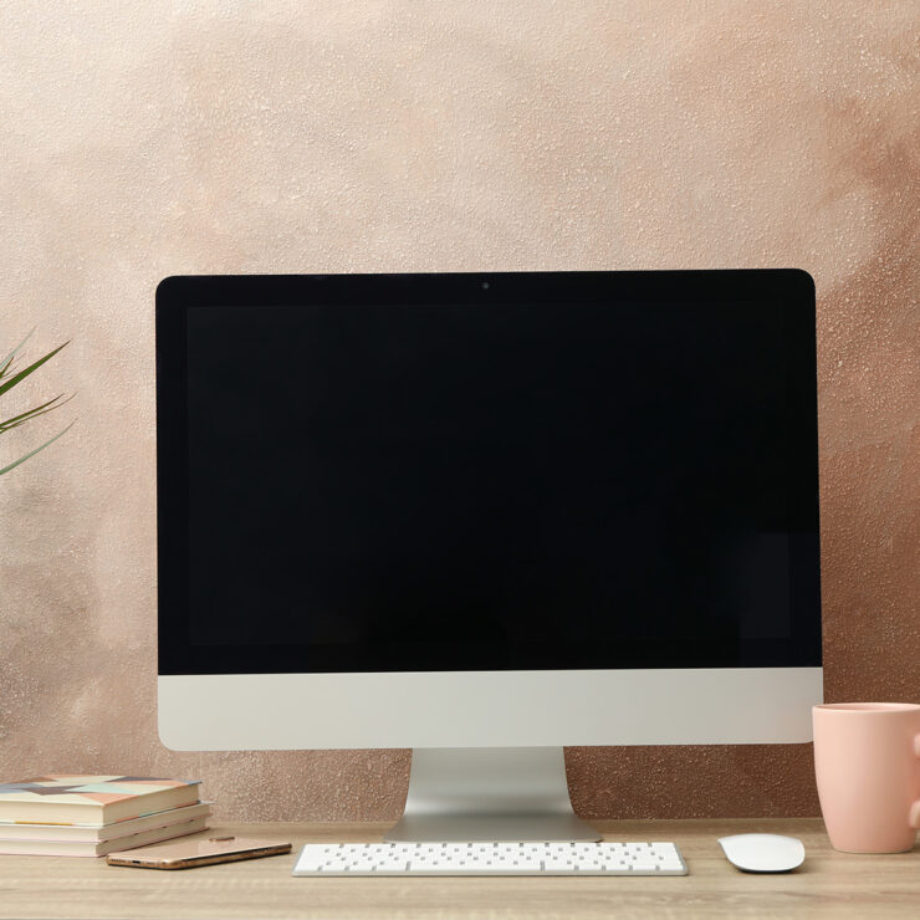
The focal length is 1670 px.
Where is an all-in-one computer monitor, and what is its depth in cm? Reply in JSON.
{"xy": [485, 524], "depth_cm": 132.4}
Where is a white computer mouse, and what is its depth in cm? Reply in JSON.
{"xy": [763, 852], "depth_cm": 120.1}
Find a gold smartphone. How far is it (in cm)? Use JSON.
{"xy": [197, 853], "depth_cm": 124.8}
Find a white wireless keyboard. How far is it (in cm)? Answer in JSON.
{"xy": [489, 858], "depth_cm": 120.7}
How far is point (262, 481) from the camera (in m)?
1.332
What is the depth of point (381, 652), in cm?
131.1
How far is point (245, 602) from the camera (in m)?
1.319
